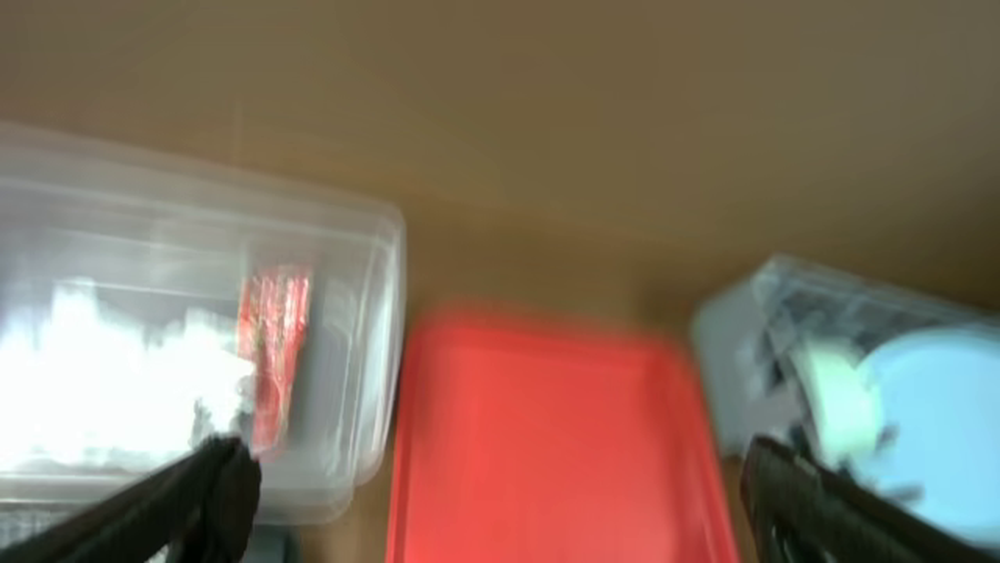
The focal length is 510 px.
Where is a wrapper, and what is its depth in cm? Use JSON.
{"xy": [275, 352], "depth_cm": 38.1}
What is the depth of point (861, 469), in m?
0.448
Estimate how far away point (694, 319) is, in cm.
57.1
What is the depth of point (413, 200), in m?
0.515
